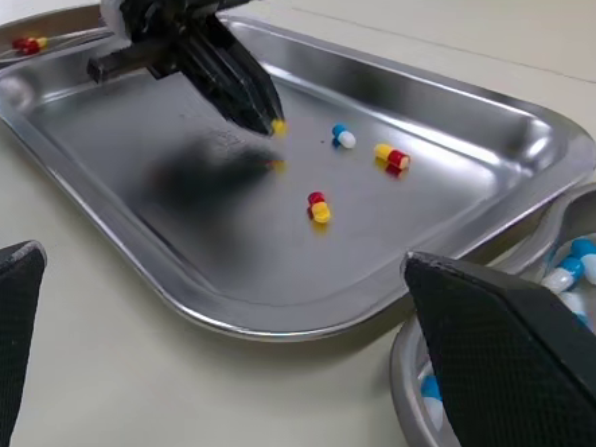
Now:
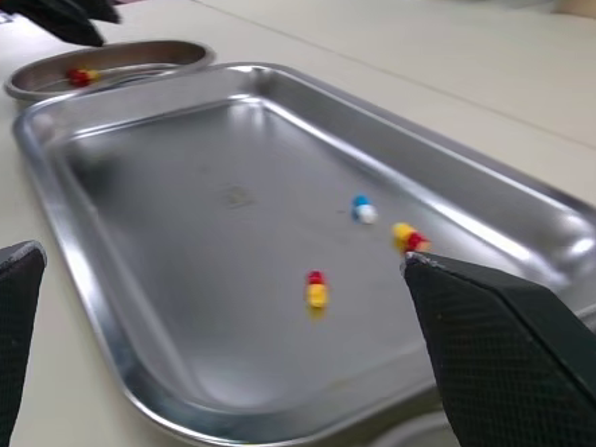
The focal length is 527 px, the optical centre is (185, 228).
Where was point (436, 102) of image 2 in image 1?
[383, 41]
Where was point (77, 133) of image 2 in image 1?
[48, 96]
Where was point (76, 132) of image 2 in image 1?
[46, 95]
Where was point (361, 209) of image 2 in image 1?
[342, 136]
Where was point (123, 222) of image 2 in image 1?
[117, 172]
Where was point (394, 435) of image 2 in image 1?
hidden
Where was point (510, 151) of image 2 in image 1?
[459, 76]
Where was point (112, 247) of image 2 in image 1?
[113, 194]
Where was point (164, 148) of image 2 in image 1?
[138, 103]
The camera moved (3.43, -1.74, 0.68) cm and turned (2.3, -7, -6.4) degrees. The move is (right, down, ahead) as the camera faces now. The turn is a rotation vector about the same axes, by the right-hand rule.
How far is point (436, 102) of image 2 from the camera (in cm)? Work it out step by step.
Same point in image 1: (383, 41)
Lens distortion: small
With the camera's turn undone = (383, 41) rotated by (-2.3, 7, 6.4) degrees = (477, 82)
Disparity in x = 477 - 436 = 41 px
Pixels from centre = 477 - 185 = 292 px
Depth = (focal length * move right - pixels from centre * move ahead) / disparity = (527 * 3.43 - 292 * 0.68) / 41 = (1807.61 - 198.56) / 41 = 1609.05 / 41 = 39.2 cm
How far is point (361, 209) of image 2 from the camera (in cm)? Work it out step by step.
Same point in image 1: (342, 136)
Lens distortion: small
With the camera's turn undone = (342, 136) rotated by (-2.3, 7, 6.4) degrees = (423, 176)
Disparity in x = 423 - 361 = 62 px
Pixels from centre = 423 - 185 = 238 px
Depth = (focal length * move right - pixels from centre * move ahead) / disparity = (527 * 3.43 - 238 * 0.68) / 62 = (1807.61 - 161.84) / 62 = 1645.77 / 62 = 26.5 cm
